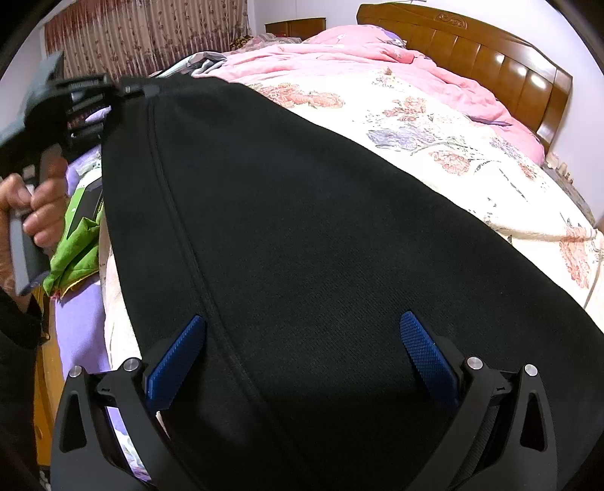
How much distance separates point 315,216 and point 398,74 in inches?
38.80

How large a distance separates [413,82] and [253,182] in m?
0.92

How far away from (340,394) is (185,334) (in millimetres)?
76

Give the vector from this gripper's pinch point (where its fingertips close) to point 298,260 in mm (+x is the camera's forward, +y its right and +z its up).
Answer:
(4, -5, 31)

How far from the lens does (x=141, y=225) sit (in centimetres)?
14.8

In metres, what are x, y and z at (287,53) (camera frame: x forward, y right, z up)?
(0.861, -0.084, 0.994)

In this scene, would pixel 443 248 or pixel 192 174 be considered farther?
pixel 192 174

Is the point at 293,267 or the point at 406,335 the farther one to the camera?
the point at 293,267

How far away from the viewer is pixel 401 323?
0.11 metres

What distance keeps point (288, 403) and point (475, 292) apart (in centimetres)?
12.4

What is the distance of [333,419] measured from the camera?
0.09 meters

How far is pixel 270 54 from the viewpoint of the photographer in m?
0.83

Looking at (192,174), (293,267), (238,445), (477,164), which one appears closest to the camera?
(238,445)

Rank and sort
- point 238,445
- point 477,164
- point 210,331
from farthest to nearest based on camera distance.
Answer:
point 477,164
point 210,331
point 238,445

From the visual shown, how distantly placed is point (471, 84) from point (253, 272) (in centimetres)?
148.2

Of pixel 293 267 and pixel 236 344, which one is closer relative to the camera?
pixel 236 344

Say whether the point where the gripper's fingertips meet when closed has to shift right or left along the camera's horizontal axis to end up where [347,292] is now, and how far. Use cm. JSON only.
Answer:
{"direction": "right", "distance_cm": 2.2}

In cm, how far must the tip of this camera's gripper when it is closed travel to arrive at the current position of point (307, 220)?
5.8

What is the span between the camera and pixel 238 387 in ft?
0.31

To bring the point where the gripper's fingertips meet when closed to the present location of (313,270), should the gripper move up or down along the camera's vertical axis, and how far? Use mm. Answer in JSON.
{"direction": "up", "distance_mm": 26}

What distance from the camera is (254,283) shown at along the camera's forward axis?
126 millimetres

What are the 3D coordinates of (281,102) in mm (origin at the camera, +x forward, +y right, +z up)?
(348, -40, 259)

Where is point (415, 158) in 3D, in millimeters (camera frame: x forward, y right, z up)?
(262, 144, 120)

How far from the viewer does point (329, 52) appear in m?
0.83

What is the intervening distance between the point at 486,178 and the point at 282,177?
0.942 ft

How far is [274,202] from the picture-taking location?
15.5 centimetres

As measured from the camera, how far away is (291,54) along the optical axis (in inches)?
33.52
